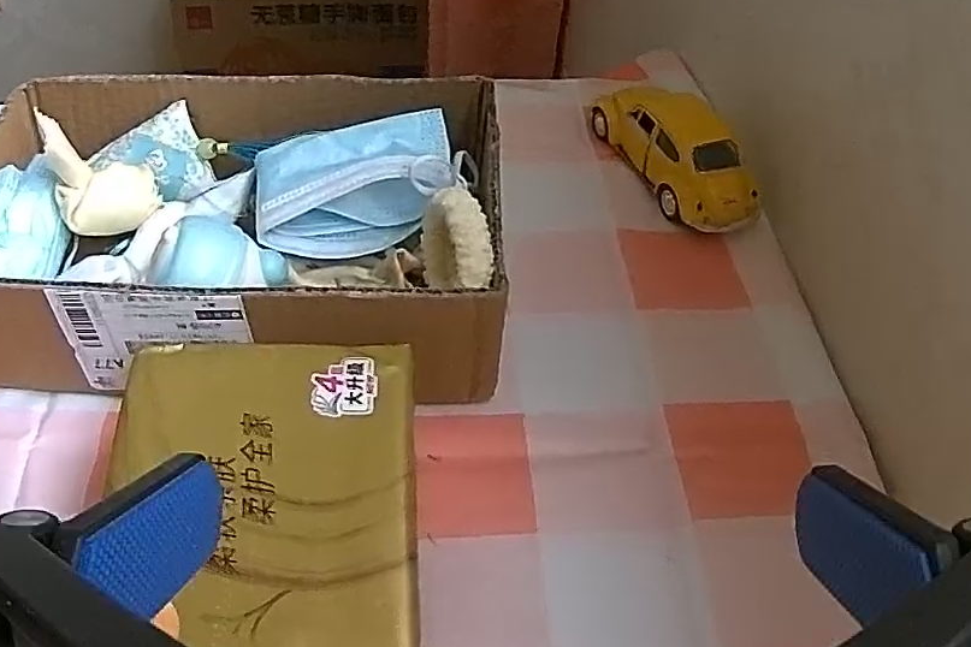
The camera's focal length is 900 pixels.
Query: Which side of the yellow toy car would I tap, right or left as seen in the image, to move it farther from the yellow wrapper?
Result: left
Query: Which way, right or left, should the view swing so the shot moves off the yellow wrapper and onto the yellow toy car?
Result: right
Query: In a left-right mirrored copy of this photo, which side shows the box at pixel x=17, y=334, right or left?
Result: right
